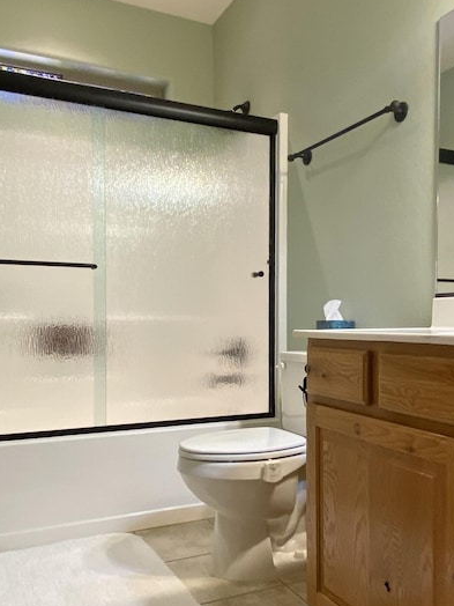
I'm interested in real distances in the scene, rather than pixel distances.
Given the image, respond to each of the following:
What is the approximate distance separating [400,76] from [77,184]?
128cm

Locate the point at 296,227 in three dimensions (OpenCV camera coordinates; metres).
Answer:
(0.32, -0.34, 2.47)

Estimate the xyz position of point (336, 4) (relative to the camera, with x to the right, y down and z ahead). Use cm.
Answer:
(43, -117, 218)

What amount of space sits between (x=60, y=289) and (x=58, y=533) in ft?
3.09

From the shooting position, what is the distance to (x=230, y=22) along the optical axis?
3.05 m

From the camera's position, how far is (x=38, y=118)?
2.16m

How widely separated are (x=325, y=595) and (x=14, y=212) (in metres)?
1.72

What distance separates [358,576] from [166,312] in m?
1.42

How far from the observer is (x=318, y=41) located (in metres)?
2.29

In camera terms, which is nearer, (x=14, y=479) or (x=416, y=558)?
(x=416, y=558)

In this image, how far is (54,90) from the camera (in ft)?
7.03

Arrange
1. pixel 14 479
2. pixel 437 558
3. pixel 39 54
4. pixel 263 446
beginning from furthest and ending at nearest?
pixel 39 54
pixel 14 479
pixel 263 446
pixel 437 558

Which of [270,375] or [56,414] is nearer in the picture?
[56,414]

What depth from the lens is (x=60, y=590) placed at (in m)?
1.66

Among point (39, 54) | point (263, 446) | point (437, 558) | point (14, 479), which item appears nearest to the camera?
point (437, 558)

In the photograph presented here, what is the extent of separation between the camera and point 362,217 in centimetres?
203

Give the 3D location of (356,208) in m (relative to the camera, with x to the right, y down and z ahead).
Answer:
(0.49, -0.35, 2.06)

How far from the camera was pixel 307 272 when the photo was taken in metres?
2.37

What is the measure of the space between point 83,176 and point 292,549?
65.4 inches

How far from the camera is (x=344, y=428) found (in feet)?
4.14

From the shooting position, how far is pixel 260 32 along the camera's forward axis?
2.74 metres

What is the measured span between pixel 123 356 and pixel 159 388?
21cm

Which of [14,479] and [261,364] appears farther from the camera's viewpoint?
[261,364]
